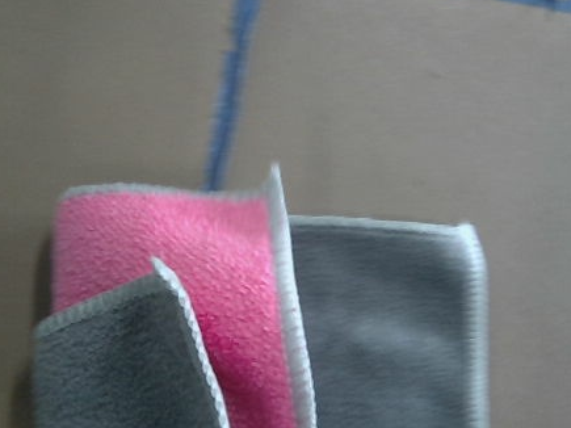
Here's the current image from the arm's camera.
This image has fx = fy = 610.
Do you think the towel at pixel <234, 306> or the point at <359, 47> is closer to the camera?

towel at pixel <234, 306>

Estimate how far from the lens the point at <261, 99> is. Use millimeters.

242

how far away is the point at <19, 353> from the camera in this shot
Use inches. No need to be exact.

8

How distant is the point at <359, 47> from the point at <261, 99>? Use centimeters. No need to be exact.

5

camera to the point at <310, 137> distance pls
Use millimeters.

242

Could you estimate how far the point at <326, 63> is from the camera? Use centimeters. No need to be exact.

25

